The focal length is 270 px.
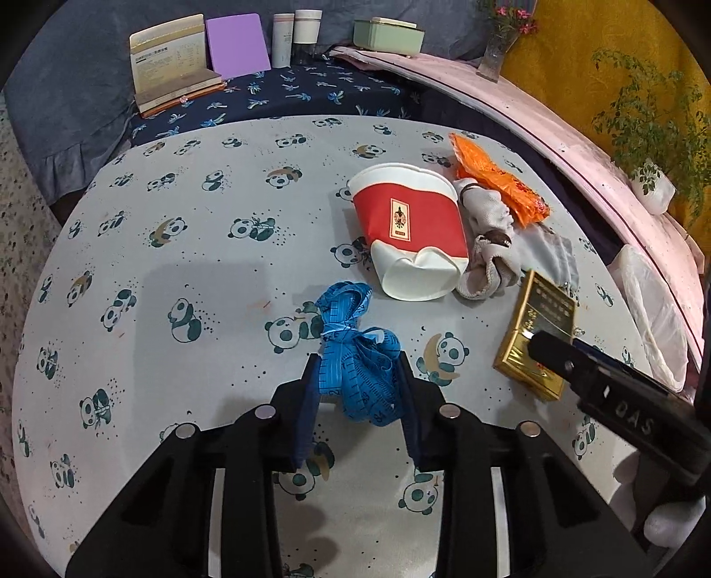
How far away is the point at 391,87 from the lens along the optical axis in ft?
1.823

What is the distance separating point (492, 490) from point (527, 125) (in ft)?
1.904

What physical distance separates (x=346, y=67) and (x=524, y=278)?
830mm

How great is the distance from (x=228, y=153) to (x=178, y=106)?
1.241 ft

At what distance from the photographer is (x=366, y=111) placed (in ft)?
1.825

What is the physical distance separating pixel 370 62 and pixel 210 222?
0.710 metres

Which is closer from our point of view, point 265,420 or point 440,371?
point 265,420

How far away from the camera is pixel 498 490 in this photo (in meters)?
0.110

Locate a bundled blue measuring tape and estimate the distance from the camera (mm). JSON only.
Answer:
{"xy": [355, 355], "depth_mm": 112}

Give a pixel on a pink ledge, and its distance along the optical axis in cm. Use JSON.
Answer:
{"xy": [510, 111], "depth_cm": 40.0}

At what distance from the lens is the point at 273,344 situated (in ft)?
0.479

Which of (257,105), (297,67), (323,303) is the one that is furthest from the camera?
(297,67)

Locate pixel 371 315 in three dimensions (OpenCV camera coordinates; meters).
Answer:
(0.009, 0.016, 0.164)

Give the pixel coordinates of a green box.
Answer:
(389, 35)

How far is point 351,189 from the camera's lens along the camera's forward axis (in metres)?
0.185

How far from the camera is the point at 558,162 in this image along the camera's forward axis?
35.9 centimetres

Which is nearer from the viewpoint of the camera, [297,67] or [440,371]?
[440,371]

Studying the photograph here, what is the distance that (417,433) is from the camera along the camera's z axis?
70mm

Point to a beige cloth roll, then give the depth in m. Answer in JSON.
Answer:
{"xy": [486, 235], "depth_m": 0.182}

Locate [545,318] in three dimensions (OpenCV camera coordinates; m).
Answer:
(0.142, 0.022, 0.169)

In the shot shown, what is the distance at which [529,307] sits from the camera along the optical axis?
0.172 meters
